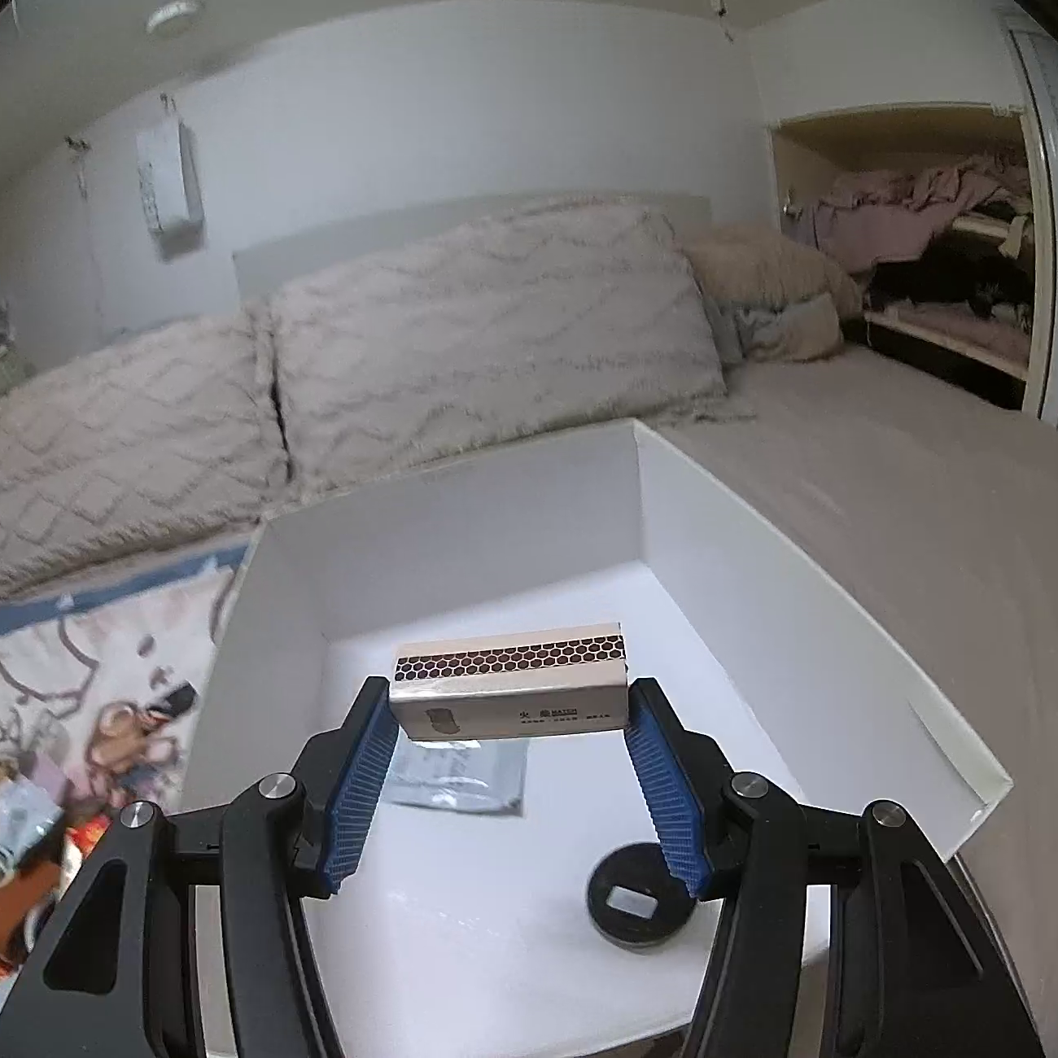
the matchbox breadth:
1.0 in
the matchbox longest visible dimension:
2.1 in
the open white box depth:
7.0 in
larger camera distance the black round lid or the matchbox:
the black round lid
